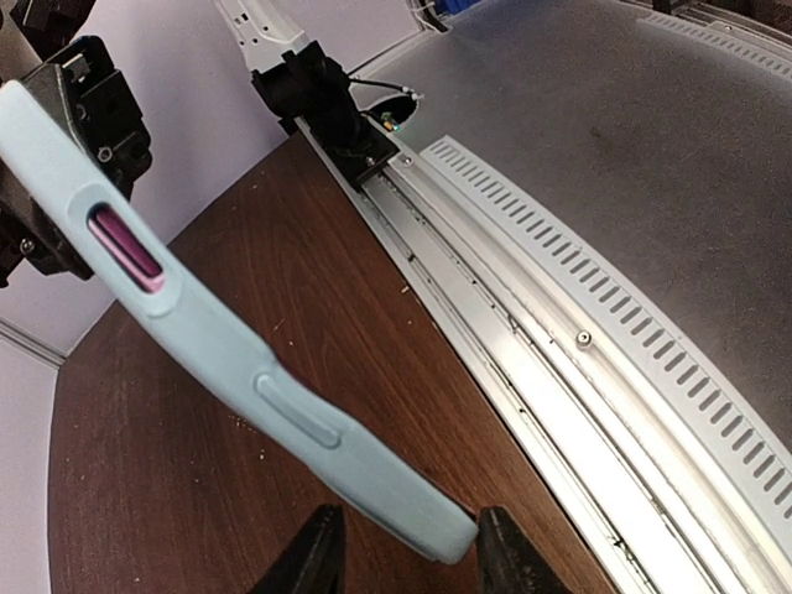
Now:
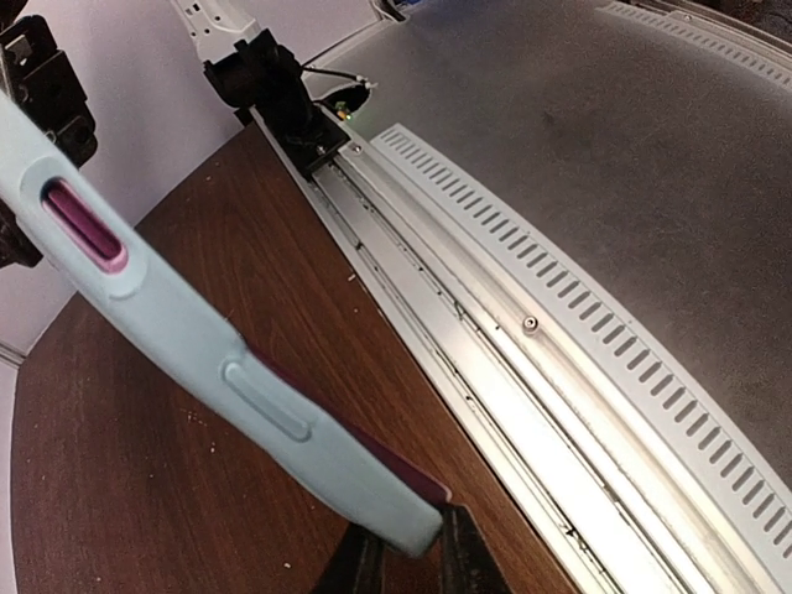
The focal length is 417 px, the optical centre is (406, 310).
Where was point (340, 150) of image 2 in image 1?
[390, 161]
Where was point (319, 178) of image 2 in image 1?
[369, 189]
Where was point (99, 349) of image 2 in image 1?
[143, 353]
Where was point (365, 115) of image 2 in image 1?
[413, 127]
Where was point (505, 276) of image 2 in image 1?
[558, 291]
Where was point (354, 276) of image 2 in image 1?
[407, 288]
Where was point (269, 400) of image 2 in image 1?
moved
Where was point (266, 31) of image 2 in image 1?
[314, 43]
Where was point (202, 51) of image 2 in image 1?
[250, 60]
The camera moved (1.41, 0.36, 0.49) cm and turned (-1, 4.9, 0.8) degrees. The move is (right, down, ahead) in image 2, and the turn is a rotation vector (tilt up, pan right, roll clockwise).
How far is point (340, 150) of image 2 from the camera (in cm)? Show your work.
Same point in image 1: (390, 161)
Lens distortion: too large to triangulate
Estimated depth ≈ 43.5 cm
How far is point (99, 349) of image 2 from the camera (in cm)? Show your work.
Same point in image 1: (143, 353)
Lens distortion: too large to triangulate
Estimated depth ≈ 46.3 cm
